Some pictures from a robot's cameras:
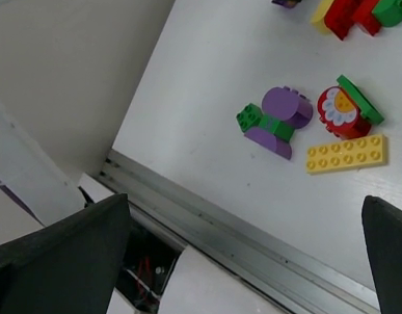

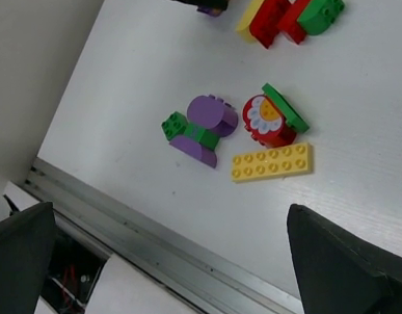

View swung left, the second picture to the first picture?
yes
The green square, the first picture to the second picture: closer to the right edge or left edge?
left edge
